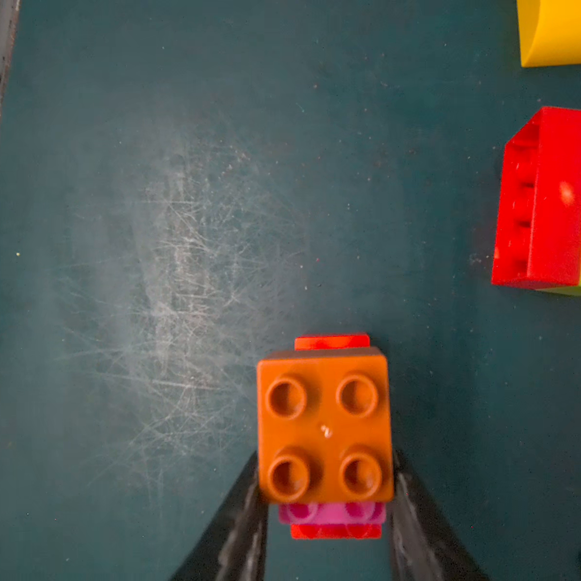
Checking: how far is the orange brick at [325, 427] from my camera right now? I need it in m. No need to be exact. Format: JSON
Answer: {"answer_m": 0.08}
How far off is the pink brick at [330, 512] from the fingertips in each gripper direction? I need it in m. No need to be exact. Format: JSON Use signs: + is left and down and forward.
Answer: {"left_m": 0.00, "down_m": 0.00, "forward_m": -0.01}
